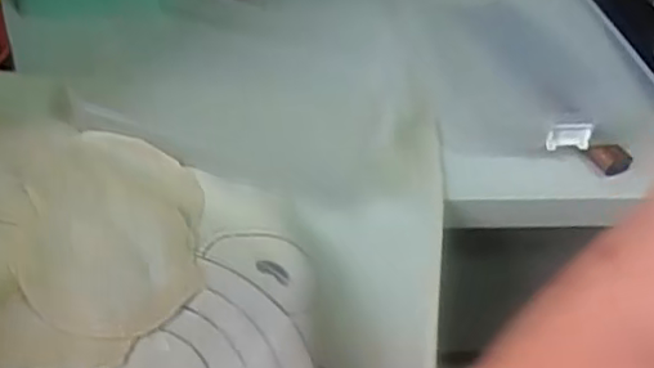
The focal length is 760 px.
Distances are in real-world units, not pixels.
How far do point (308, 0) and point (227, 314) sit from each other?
41.6cm

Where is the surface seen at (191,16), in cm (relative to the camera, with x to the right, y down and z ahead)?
(-15.6, -19.3, 86.9)

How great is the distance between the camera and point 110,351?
549mm

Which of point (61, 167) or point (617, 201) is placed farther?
point (617, 201)

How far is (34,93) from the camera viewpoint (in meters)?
0.703

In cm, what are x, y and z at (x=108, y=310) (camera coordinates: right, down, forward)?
(-16.5, 9.6, 56.2)

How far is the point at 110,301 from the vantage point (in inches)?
22.25

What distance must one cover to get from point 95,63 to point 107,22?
0.056 meters

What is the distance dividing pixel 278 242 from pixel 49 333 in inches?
7.84

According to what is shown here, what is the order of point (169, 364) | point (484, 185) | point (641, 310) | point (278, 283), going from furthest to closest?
point (484, 185), point (278, 283), point (169, 364), point (641, 310)

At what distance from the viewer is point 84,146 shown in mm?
675

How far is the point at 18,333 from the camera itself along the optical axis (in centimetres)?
53.8

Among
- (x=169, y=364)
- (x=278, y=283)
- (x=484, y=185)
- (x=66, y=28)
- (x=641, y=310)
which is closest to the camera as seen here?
(x=641, y=310)

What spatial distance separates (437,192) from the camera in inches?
28.06

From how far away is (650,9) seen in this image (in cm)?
99.9

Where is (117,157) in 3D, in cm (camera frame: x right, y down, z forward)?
(-18.7, -2.4, 66.9)

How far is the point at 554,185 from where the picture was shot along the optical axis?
2.454ft

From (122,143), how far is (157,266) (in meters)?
0.138

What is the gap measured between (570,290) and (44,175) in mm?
458

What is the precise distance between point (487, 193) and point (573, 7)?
14.27 inches

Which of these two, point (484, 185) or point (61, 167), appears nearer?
point (61, 167)

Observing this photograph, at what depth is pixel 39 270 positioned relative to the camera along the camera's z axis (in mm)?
560

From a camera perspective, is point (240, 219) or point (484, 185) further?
point (484, 185)
